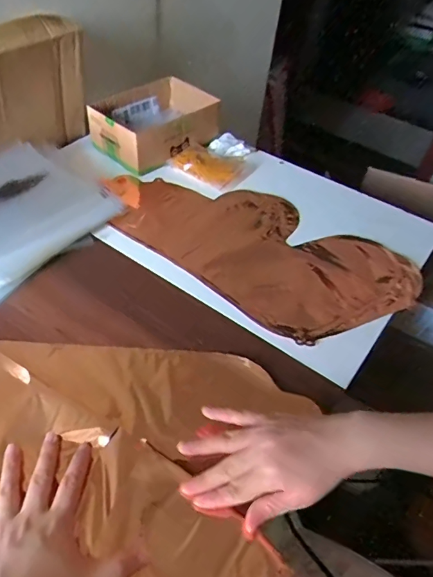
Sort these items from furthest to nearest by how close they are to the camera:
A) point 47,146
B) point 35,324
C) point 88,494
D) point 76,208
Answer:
point 47,146, point 76,208, point 35,324, point 88,494

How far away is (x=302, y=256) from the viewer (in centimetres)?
58.4

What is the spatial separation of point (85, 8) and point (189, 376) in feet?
2.284

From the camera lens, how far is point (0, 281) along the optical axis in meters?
0.491

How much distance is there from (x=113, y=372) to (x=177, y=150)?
1.363 feet

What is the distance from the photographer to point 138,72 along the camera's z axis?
0.870 m

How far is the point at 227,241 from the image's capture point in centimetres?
59.8

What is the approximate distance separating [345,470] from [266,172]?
0.517 meters

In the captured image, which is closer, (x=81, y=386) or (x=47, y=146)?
(x=81, y=386)

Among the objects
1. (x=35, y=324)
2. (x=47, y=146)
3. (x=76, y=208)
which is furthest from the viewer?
(x=47, y=146)

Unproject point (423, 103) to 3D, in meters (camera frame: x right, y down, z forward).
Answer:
(0.329, -0.294, 0.738)

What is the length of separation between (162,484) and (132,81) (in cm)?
78.5

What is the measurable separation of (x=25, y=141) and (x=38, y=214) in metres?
0.150

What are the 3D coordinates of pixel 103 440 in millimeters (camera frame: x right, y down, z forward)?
(-105, 141, 389)

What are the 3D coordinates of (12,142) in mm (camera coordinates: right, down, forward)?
(-309, -219, 642)

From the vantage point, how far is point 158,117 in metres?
0.772

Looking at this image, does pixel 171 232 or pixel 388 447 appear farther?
pixel 171 232

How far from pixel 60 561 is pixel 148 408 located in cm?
15.2

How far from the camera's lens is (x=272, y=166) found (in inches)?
29.55

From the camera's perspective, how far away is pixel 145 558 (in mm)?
329

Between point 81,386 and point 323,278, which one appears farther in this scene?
point 323,278

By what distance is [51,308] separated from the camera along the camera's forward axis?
1.631 feet

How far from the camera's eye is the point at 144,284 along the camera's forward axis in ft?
1.766
